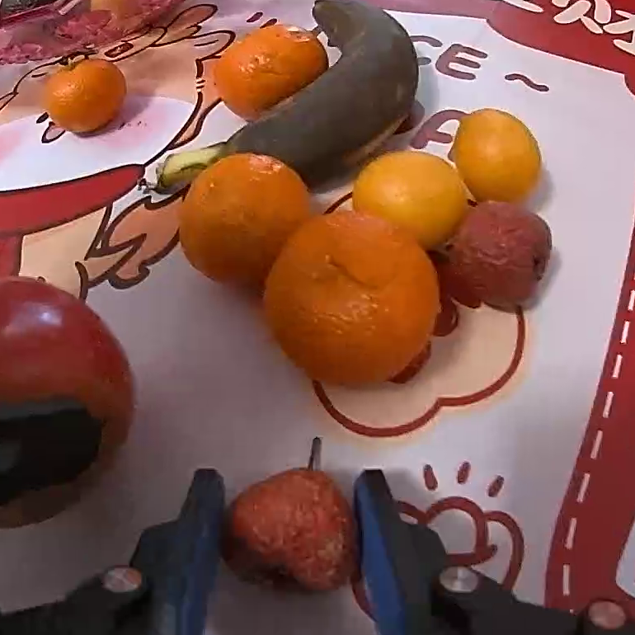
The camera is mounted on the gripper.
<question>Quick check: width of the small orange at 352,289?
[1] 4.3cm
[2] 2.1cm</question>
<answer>1</answer>
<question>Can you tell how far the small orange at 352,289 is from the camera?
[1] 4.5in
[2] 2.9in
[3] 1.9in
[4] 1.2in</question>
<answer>1</answer>
